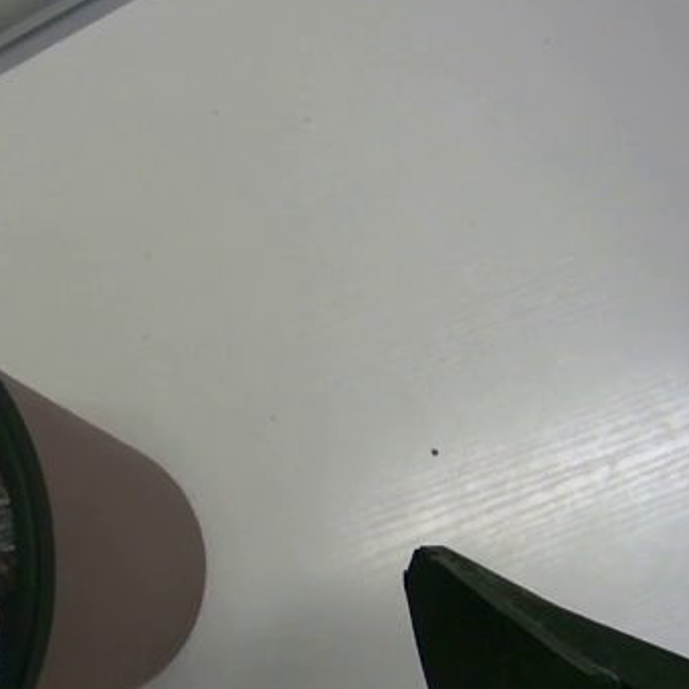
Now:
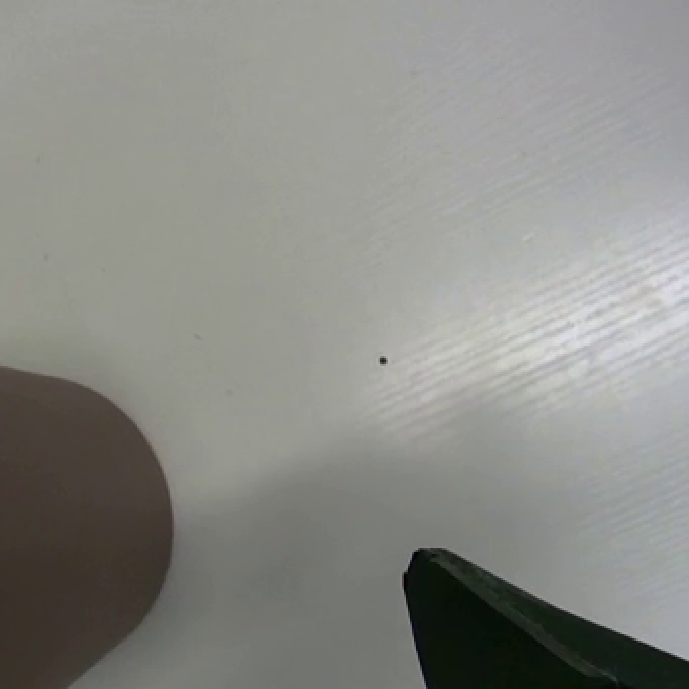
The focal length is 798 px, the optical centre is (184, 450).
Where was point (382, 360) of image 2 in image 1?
[435, 452]
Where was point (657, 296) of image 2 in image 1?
[667, 419]
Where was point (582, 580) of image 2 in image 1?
hidden
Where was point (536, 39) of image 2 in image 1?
[574, 210]
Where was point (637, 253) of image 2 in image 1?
[651, 384]
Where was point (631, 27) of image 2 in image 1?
[649, 210]
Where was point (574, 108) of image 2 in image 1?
[603, 266]
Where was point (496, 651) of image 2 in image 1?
on the gripper
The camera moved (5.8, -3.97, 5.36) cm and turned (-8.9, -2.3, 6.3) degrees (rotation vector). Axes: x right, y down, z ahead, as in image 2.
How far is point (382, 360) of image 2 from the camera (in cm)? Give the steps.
Same point in image 1: (435, 452)
Lens distortion: small
Corrected for the turn = (435, 452) rotated by (8.9, 2.3, -6.3) degrees = (466, 296)
Disparity in x = 466 − 382 = 84 px
Pixels from centre = 466 − 184 = 282 px
Depth = (focal length × move right − pixels from centre × move ahead) / disparity = (798 × 5.8 − 282 × 5.36) / 84 = (4628.4 − 1511.52) / 84 = 3116.88 / 84 = 37.1 cm
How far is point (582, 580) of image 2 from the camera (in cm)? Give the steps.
Same point in image 1: hidden, so can't triangulate
Depth ≈ 34.5 cm
